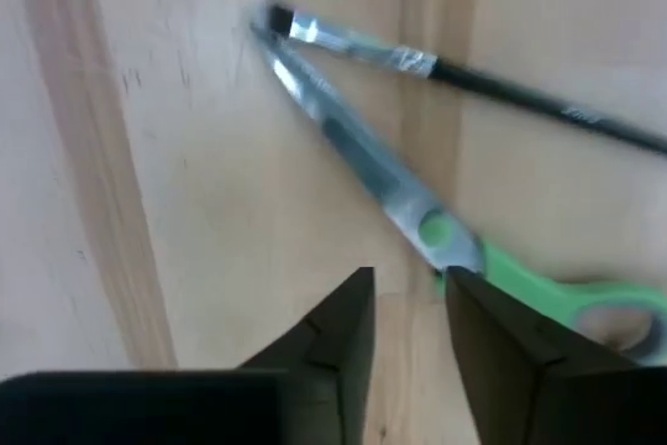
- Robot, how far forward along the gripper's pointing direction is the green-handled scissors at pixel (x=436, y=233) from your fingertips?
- Roughly 2.9 cm
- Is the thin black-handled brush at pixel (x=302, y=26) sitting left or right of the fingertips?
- Left
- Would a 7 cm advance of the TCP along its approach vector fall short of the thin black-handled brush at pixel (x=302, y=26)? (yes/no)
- No
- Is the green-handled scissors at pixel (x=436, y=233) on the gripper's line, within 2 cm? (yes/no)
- Yes
